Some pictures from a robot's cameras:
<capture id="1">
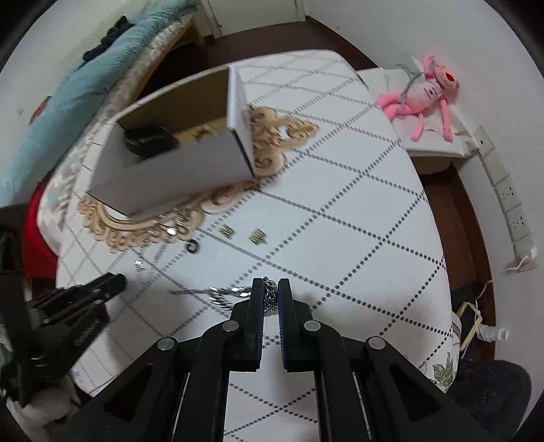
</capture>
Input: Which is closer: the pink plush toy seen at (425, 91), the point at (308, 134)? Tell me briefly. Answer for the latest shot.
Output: Should be the point at (308, 134).
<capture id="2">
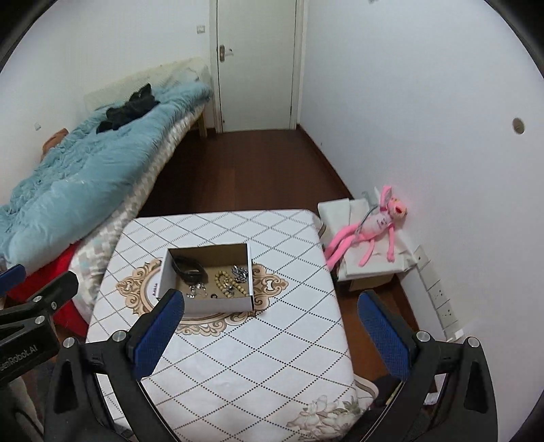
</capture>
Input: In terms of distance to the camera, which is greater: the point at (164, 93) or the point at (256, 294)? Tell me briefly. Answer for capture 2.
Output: Farther: the point at (164, 93)
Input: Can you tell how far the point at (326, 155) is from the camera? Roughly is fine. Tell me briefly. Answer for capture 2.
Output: Close to 1616 mm.
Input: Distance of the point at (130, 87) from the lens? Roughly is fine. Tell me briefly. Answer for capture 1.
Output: Approximately 470 mm.
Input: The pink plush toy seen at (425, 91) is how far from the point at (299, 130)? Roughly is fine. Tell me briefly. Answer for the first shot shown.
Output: Somewhere around 593 mm.
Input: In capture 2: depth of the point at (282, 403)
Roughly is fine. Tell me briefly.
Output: 267 mm from the camera.
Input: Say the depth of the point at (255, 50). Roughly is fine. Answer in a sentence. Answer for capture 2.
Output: Its depth is about 1524 mm.
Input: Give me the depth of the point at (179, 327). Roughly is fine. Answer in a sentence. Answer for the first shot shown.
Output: Its depth is about 169 mm.
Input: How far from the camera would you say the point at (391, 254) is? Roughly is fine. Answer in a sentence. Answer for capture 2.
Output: I'd say 759 mm.
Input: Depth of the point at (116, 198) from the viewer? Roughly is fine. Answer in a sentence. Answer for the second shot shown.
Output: I'd estimate 552 mm.
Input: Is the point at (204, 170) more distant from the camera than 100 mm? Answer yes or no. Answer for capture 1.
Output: Yes.
